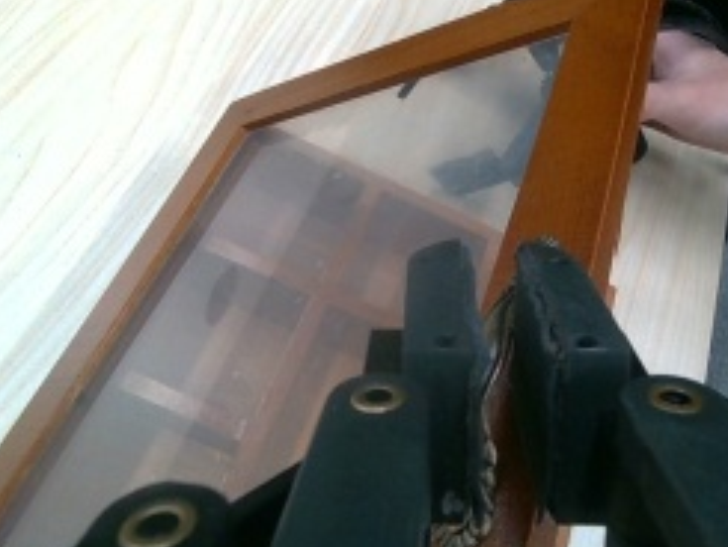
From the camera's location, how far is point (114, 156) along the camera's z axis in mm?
341

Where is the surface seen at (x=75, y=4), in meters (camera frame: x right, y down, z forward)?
(-0.162, -0.152, 0.376)

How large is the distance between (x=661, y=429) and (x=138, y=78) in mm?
358

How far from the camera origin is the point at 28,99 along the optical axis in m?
0.344

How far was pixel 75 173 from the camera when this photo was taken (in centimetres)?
33.2

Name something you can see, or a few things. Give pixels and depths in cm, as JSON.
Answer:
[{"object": "small brass latch", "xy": [473, 533], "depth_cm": 8.6}]

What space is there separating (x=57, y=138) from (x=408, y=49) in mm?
195

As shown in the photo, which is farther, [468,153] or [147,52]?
[147,52]

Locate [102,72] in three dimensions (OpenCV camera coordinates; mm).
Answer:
(-140, -109, 361)

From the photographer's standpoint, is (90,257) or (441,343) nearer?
(441,343)

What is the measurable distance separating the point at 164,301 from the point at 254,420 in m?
0.081

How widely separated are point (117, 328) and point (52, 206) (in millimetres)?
98

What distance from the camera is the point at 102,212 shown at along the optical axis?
32.7 cm

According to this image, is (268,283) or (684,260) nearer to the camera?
(268,283)

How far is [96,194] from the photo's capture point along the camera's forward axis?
33.0 centimetres

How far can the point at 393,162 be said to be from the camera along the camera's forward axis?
0.218m

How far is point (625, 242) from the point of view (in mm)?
391

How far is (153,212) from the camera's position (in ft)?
1.089
